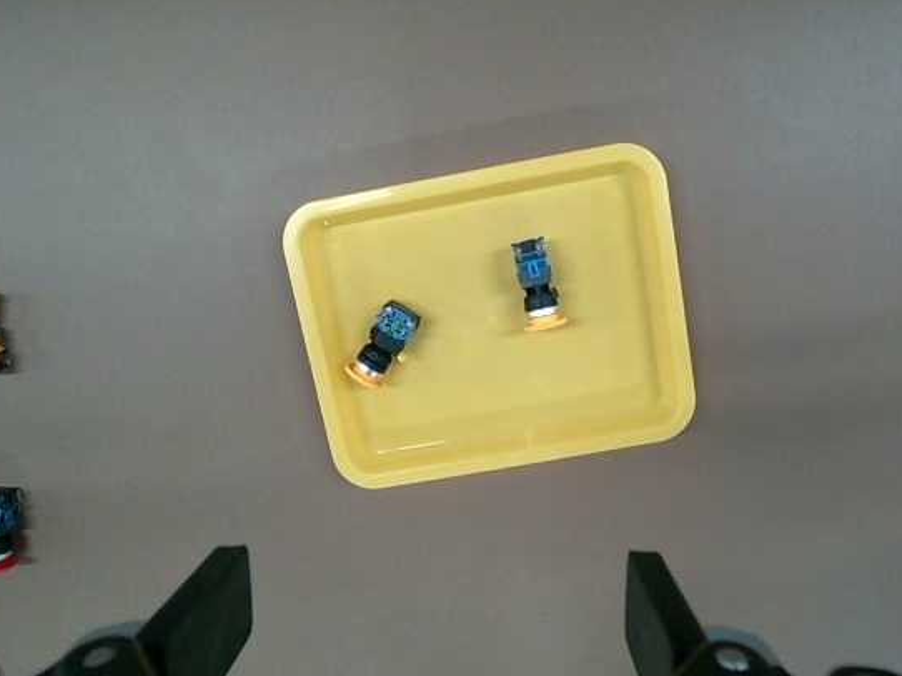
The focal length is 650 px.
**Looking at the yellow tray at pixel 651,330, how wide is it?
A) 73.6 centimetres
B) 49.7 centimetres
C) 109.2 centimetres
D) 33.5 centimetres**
D

